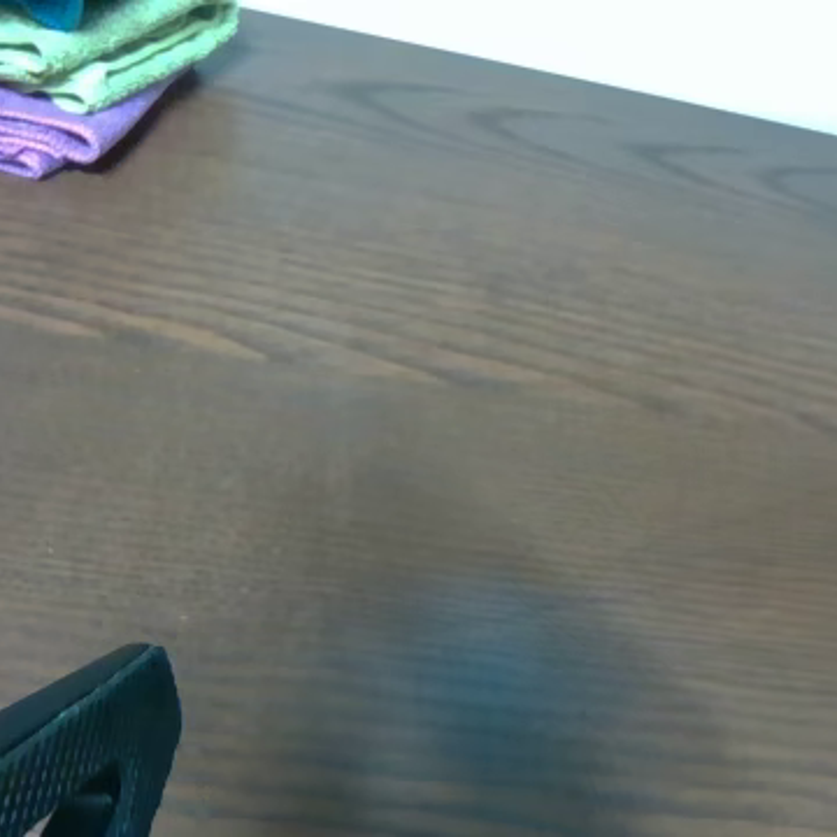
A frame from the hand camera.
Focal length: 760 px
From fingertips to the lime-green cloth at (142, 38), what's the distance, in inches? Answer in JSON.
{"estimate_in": 16.4}
